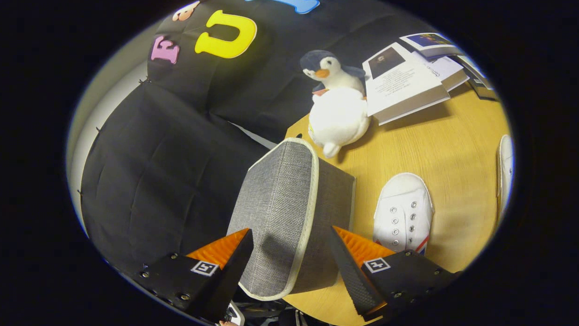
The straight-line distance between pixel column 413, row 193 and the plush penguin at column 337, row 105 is twenty-four centimetres.
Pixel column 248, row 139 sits one hundred nine centimetres from the camera.
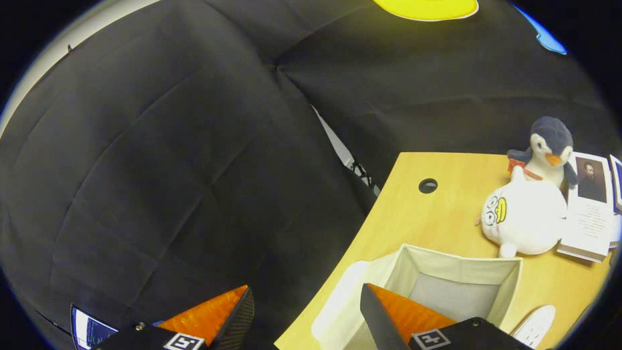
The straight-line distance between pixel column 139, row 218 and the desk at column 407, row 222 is eighty-two centimetres.
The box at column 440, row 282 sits thirty-four centimetres from the camera.
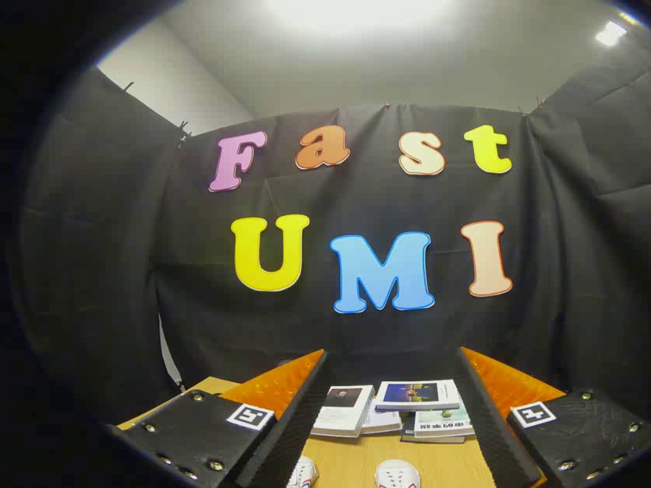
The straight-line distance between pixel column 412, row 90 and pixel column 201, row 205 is two hundred fifty-one centimetres.
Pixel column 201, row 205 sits one hundred eighteen centimetres from the camera.
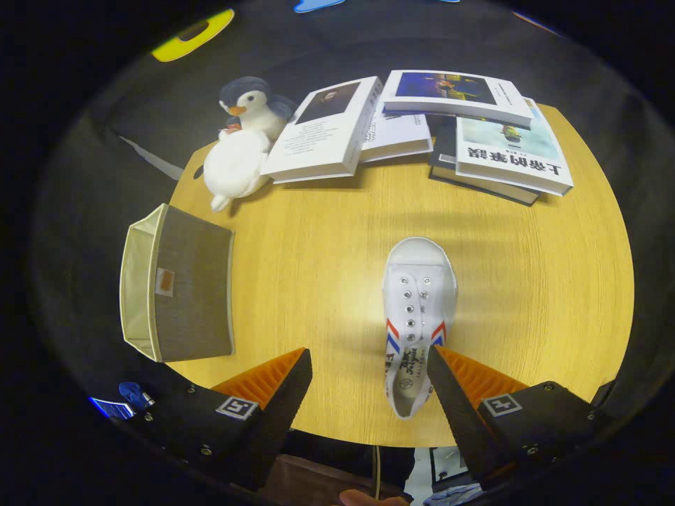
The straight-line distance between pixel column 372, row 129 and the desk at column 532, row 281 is thirty-seven centimetres.
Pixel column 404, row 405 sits twenty centimetres from the camera.
